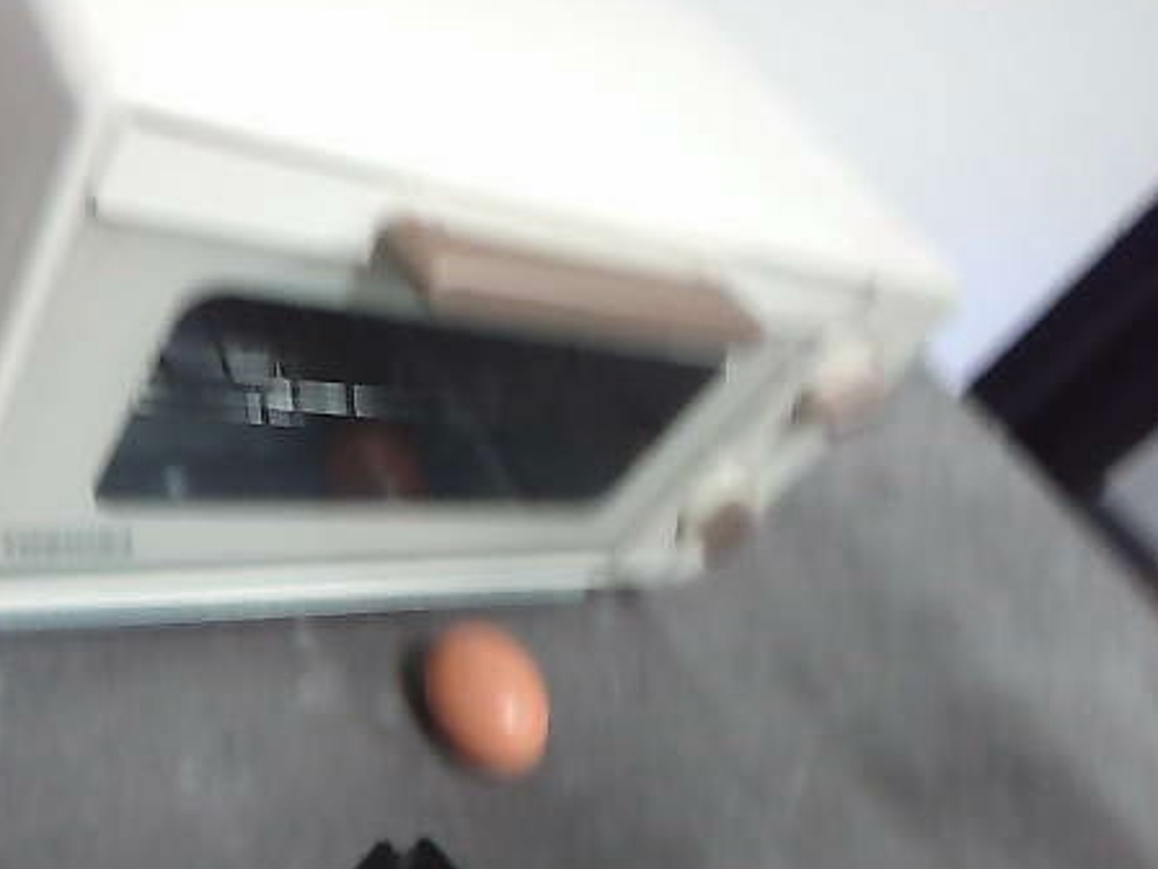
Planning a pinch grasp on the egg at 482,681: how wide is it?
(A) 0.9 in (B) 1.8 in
(B)
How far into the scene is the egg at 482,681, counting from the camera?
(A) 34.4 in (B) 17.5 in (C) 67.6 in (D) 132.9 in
(B)
